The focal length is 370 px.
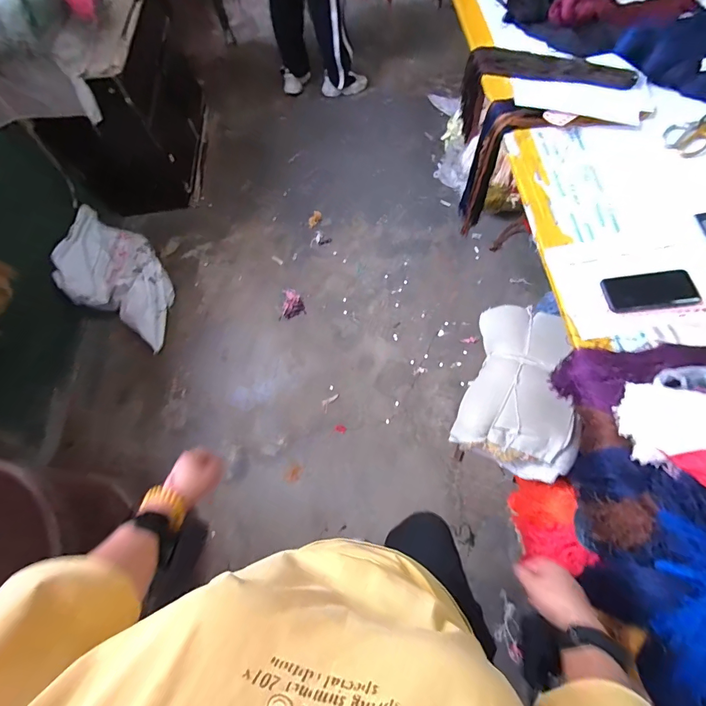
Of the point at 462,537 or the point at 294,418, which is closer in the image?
the point at 462,537

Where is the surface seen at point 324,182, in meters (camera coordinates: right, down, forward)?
(-0.139, -0.822, 1.798)

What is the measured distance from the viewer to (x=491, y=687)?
0.714 ft

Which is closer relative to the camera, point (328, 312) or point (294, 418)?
point (294, 418)

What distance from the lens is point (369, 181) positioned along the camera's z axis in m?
1.817

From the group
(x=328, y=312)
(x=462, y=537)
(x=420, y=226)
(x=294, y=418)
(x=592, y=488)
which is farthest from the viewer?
(x=420, y=226)

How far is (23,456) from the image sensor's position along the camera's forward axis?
1327 millimetres

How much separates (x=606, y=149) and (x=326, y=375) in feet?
3.510

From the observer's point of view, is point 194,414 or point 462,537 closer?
point 462,537

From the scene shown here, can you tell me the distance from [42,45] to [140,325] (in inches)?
33.25

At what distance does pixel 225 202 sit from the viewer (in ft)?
5.771

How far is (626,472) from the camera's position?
0.612m

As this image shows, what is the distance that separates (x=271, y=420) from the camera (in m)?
1.387

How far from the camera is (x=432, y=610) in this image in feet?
1.037

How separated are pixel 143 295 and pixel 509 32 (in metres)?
1.503

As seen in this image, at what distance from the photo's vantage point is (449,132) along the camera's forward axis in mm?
1853

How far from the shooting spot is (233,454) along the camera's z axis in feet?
4.386

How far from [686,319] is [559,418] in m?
0.307

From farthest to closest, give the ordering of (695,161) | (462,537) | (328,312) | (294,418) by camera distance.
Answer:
1. (328,312)
2. (294,418)
3. (462,537)
4. (695,161)

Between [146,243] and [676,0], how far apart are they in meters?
1.951

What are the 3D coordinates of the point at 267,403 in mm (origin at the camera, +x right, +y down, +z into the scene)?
(-326, 192, 1420)

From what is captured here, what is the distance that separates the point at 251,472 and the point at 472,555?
0.785 m

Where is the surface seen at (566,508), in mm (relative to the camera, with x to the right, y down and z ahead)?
(502, 365, 876)
